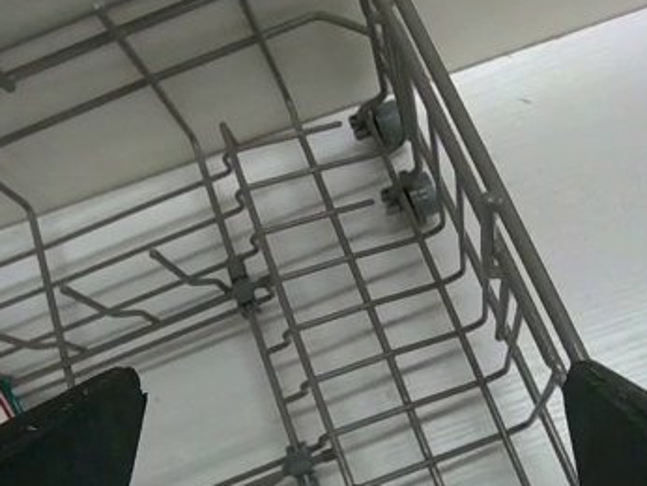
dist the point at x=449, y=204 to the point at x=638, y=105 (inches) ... 5.5
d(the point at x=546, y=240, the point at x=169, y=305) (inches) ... 9.0
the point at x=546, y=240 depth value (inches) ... 16.8
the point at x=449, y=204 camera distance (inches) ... 16.6
